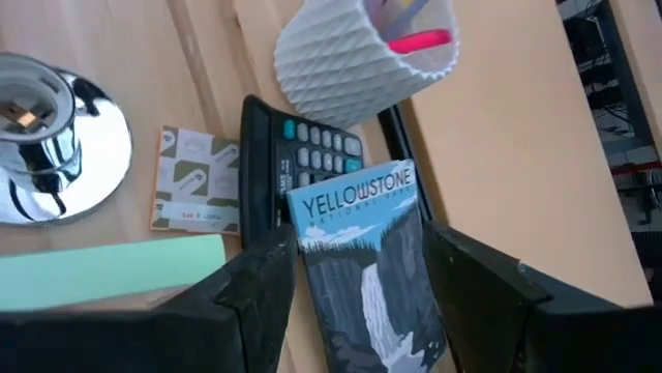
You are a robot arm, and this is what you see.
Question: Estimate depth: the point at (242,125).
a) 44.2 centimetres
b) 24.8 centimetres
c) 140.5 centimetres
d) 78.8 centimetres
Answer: b

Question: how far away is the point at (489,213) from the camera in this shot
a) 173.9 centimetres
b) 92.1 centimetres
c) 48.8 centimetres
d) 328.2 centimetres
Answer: c

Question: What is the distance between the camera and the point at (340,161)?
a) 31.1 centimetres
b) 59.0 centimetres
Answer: a

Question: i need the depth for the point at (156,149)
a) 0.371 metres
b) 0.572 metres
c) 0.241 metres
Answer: c

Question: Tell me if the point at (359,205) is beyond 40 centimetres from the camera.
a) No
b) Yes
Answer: a

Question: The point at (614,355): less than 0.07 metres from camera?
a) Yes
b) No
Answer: a

